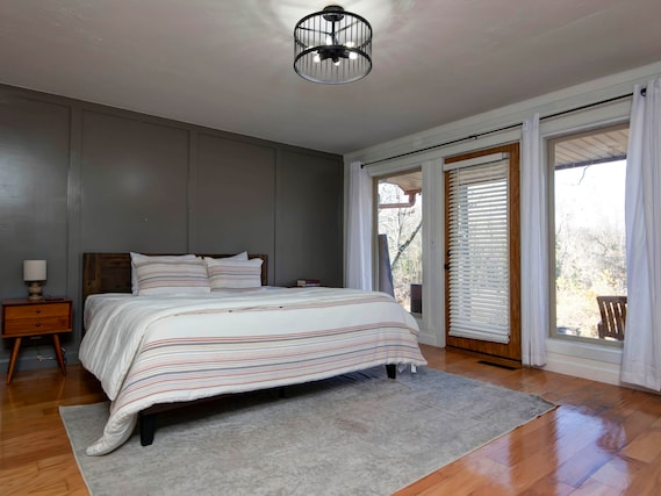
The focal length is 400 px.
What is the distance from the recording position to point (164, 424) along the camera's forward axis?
235cm

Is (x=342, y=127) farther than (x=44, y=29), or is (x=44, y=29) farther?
(x=342, y=127)

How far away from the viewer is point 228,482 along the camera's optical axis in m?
1.74

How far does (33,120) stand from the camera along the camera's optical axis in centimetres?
360

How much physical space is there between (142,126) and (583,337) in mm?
4678

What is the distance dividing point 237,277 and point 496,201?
2756mm

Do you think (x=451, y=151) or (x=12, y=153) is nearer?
(x=12, y=153)

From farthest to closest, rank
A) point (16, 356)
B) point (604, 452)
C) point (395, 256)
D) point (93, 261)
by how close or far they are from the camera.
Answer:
1. point (395, 256)
2. point (93, 261)
3. point (16, 356)
4. point (604, 452)

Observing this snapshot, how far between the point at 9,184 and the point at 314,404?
3233mm

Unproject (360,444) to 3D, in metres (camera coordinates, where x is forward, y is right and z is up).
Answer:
(2.12, 0.16, -1.03)

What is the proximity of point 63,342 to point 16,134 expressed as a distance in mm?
1904

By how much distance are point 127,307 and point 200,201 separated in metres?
2.21

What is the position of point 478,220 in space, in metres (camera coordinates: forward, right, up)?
(4.29, 1.56, 0.29)

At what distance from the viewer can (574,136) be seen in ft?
12.0

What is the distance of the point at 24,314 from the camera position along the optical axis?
125 inches

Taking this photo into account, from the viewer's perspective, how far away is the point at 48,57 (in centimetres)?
299

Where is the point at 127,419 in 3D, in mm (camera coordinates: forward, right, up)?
(1987, -1005, -850)

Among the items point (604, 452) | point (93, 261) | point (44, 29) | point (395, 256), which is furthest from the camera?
point (395, 256)

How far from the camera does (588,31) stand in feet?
8.72

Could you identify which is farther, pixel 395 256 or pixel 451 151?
pixel 395 256

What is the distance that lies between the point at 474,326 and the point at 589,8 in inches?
114

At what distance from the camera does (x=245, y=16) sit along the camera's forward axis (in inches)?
97.4

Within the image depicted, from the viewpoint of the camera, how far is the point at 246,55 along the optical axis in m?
2.95
